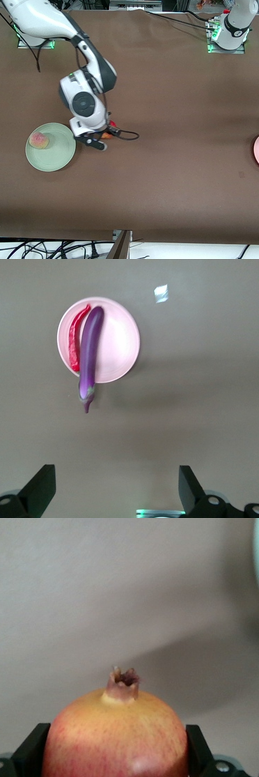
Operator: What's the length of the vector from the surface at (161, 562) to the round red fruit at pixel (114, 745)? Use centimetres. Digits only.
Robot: 17.4
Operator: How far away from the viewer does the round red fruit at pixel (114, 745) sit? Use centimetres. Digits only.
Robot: 11.2
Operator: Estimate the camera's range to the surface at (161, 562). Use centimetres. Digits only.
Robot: 23.7
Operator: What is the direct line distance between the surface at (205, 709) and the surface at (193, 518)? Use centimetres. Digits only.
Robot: 18.4
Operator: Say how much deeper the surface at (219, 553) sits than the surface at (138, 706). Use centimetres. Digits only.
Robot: 10.3
